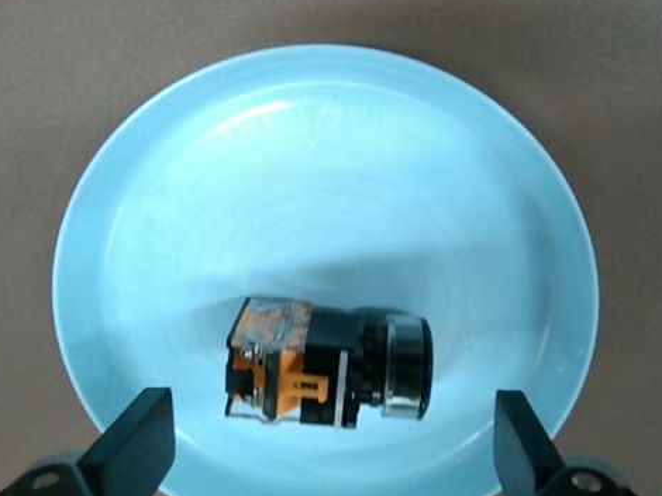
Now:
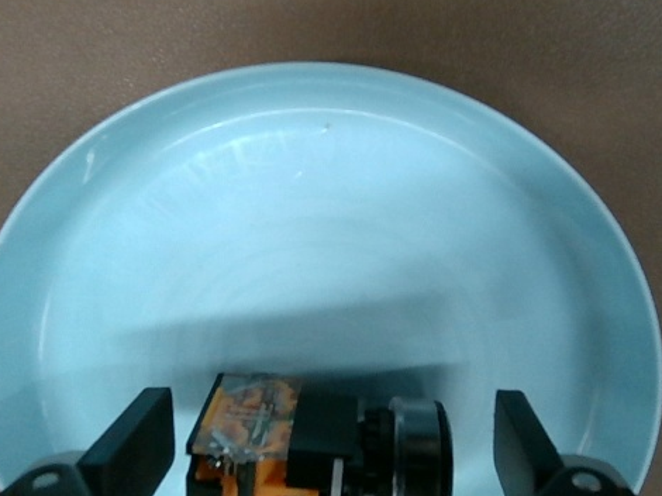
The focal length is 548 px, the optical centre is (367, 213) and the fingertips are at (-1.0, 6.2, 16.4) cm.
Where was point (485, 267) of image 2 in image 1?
[462, 213]
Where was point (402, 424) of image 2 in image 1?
[393, 334]
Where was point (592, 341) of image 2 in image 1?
[544, 276]
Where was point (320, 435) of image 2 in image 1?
[329, 335]
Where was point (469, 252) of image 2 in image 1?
[450, 201]
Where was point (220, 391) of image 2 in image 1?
[249, 308]
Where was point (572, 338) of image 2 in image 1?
[529, 273]
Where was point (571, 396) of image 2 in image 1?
[528, 320]
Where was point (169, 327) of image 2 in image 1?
[206, 262]
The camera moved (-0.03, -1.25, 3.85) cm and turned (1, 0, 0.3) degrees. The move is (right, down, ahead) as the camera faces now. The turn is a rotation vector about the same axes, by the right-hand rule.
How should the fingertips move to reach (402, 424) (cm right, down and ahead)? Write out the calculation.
Match in image 1: (393, 334)
Lens distortion: small
Corrected for the turn = (393, 334) rotated by (-1, 0, -0.3) degrees = (394, 344)
Parallax in y = 344 − 424 = -80 px
Pixels from centre = 344 − 213 = 131 px
Depth = (focal length × move down − pixels from centre × move ahead) ÷ parallax = (548 × (-1.25) − 131 × 3.85) ÷ (-80) = (-685 − 504.35) ÷ (-80) = -1189.35 ÷ (-80) = 14.9 cm
Right of the camera = (x − centre x) × depth ÷ focal length = (402 − 367) × 14.9 ÷ 548 = 1.0 cm
Down from the camera = (y − centre y) × depth ÷ focal length = (424 − 213) × 14.9 ÷ 548 = 5.7 cm
From the fingertips = (right, down, depth) − fingertips = (1.0, 5.7, 14.9) − (-1.0, 6.2, 16.4) = (2.0, -0.5, -1.5) cm
If I closed now, would that point be between the fingertips? yes
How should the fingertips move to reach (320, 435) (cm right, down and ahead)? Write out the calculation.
Match in image 1: (329, 335)
Lens distortion: small
Corrected for the turn = (329, 335) rotated by (-1, 0, -0.3) degrees = (330, 345)
Parallax in y = 345 − 435 = -90 px
Pixels from centre = 345 − 213 = 132 px
Depth = (focal length × move down − pixels from centre × move ahead) ÷ parallax = (548 × (-1.25) − 132 × 3.85) ÷ (-90) = (-685 − 508.2) ÷ (-90) = -1193.2 ÷ (-90) = 13.3 cm
Right of the camera = (x − centre x) × depth ÷ focal length = (320 − 367) × 13.3 ÷ 548 = -1.1 cm
Down from the camera = (y − centre y) × depth ÷ focal length = (435 − 213) × 13.3 ÷ 548 = 5.4 cm
From the fingertips = (right, down, depth) − fingertips = (-1.1, 5.4, 13.3) − (-1.0, 6.2, 16.4) = (-0.1, -0.8, -3.1) cm
If I closed now, would that point be between the fingertips? maybe
